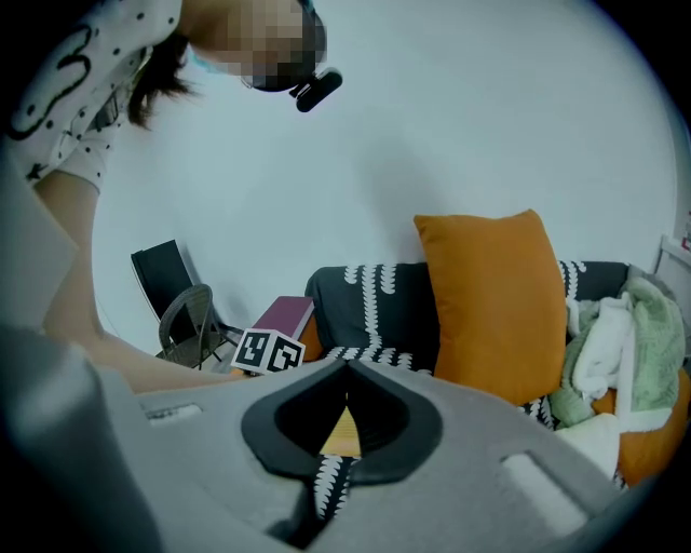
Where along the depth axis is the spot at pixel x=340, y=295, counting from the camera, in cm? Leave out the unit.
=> 58.2
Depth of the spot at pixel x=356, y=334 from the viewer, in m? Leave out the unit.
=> 0.596
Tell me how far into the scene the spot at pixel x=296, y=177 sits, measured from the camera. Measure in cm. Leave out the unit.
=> 52.5
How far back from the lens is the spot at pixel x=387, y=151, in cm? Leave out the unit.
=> 39.9
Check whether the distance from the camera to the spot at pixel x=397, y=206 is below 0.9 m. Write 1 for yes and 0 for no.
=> 1
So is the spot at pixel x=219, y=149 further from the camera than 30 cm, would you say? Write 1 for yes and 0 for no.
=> 1
